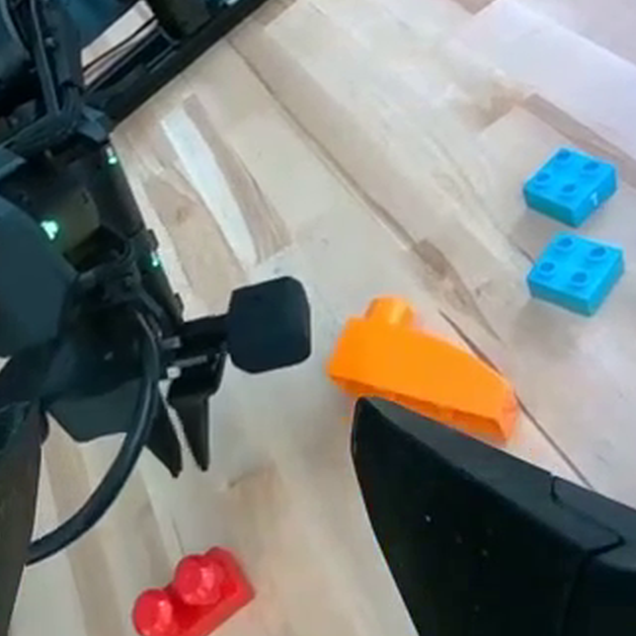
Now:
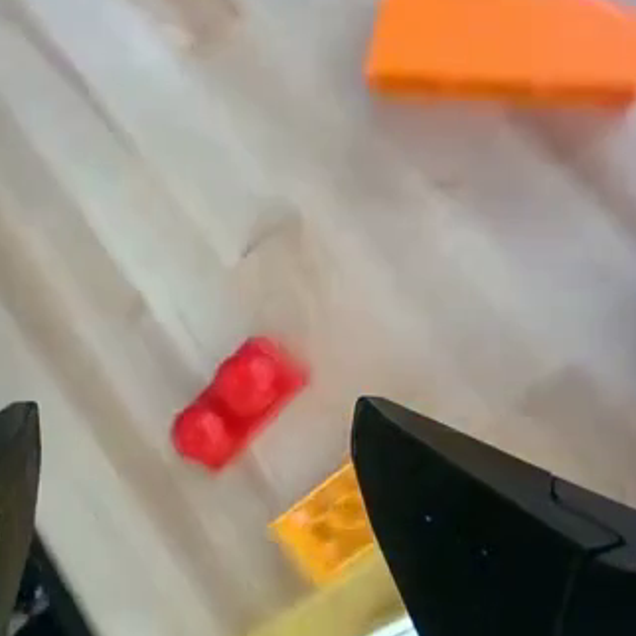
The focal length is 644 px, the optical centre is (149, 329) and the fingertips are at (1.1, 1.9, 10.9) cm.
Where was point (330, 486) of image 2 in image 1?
out of view
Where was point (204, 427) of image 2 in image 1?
[157, 609]
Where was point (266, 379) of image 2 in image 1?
[213, 580]
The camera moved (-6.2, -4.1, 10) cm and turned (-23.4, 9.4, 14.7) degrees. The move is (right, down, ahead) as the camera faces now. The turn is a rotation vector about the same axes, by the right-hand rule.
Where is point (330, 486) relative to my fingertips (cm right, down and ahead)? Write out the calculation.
Same point in image 1: out of view, so can't triangulate
Depth by eye ~ 27.6 cm
Right of the camera = (x - centre x) * depth / focal length = (330 - 149) * 27.6 / 644 = 7.8 cm
Down from the camera = (y - centre y) * depth / focal length = (486 - 329) * 27.6 / 644 = 6.7 cm
Offset = (right, down, depth) - fingertips = (7.8, 6.7, 27.6) - (1.1, 1.9, 10.9) = (6.7, 4.8, 16.7) cm
If I closed now, would that point be between the fingertips? no
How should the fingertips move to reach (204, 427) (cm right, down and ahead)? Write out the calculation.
Same point in image 1: (157, 609)
Lens distortion: small
Corrected for the turn = (157, 609) rotated by (23.4, -9.4, -14.7) degrees = (87, 336)
Parallax in x = 87 - 204 = -117 px
Pixels from centre = 87 - 149 = -62 px
Depth = (focal length * move right - pixels from centre * move ahead) / parallax = (644 * (-6.2) - (-62) * 10) / (-117) = (-3992.8 - (-620)) / (-117) = -3372.8 / (-117) = 28.8 cm
Right of the camera = (x - centre x) * depth / focal length = (204 - 149) * 28.8 / 644 = 2.5 cm
Down from the camera = (y - centre y) * depth / focal length = (427 - 329) * 28.8 / 644 = 4.4 cm
Offset = (right, down, depth) - fingertips = (2.5, 4.4, 28.8) - (1.1, 1.9, 10.9) = (1.4, 2.5, 17.9) cm
If I closed now, would that point be between the fingertips? no
